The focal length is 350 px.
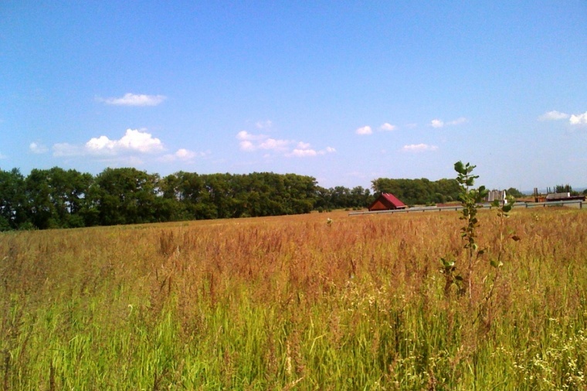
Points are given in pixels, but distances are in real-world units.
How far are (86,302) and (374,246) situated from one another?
3.95m

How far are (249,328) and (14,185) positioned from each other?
27940mm

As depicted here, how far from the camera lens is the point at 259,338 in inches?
98.8

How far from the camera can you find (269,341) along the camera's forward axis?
1907mm

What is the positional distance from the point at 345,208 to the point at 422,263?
70981 mm

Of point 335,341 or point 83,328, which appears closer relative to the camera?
point 335,341

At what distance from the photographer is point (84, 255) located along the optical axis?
457 centimetres

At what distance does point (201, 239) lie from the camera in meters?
6.38

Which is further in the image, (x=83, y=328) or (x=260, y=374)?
(x=83, y=328)

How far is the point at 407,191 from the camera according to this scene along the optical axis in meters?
65.1

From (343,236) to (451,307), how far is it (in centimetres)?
405

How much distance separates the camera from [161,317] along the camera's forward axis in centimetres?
283

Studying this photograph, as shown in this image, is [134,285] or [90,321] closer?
[90,321]

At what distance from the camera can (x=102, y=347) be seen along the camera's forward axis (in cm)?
230

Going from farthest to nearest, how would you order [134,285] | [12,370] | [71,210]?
1. [71,210]
2. [134,285]
3. [12,370]

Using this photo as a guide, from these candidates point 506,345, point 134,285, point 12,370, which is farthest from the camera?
point 134,285

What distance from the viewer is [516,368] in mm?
2117

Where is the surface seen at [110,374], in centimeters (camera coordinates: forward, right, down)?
(184, -96, 94)

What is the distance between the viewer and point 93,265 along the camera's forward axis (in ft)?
12.7

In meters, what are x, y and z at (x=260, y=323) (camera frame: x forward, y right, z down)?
(2.71, -0.25, 0.99)

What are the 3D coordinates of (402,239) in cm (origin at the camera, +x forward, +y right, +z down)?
(529, 165, 67)

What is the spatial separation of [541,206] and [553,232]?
29.5 metres

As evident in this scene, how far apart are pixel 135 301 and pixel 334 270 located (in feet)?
6.43
